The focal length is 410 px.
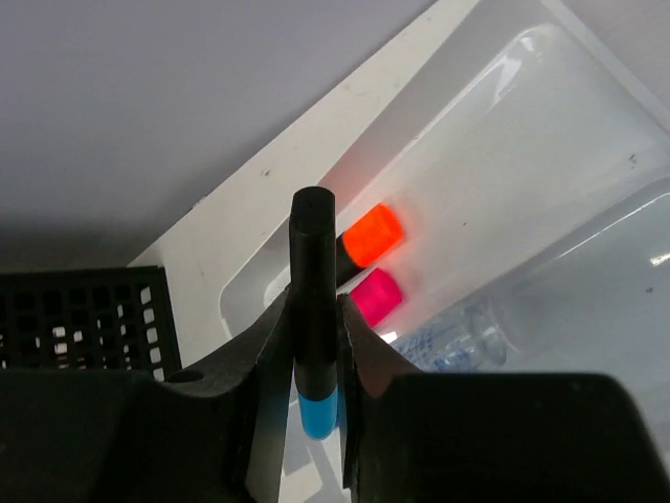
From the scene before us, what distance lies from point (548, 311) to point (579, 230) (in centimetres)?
3.9

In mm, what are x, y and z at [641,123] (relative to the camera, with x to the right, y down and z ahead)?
(122, -54, 161)

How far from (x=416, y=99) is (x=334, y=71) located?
84 mm

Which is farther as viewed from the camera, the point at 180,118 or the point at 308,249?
the point at 180,118

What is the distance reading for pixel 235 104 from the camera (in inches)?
10.89

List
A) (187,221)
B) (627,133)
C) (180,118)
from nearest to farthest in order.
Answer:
(627,133) → (180,118) → (187,221)

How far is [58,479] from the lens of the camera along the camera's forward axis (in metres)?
0.029

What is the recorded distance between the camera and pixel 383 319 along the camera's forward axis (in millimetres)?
249

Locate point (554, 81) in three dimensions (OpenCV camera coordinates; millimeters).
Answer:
(99, -80, 183)

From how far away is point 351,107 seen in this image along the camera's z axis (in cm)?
26.9

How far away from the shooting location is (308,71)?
264 millimetres

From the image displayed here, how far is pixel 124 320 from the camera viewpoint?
41.0 cm

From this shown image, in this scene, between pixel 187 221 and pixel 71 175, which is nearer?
pixel 71 175

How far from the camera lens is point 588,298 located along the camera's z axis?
0.177 metres

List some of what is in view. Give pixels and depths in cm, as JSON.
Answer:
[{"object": "pink marker", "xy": [377, 297], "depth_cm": 23.5}, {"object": "orange marker", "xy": [372, 237], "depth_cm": 23.8}, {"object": "blue-capped marker", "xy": [312, 272], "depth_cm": 11.4}]

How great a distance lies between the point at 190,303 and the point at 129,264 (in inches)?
6.34

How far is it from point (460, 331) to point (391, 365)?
13.1 centimetres

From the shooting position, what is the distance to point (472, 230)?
21.2 centimetres
